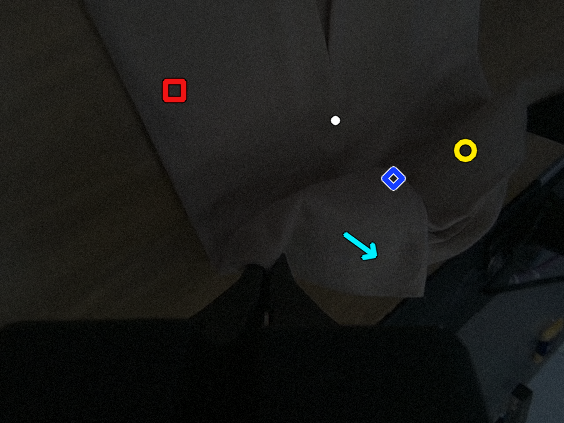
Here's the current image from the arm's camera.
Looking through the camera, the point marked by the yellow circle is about 7 in away.
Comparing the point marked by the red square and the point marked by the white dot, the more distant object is the point marked by the white dot.
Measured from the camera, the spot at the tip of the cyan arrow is 6 in away.
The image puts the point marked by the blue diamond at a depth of 6 in.
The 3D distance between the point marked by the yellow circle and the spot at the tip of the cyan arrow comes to 3 in.
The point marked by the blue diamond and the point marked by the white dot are 2 in apart.
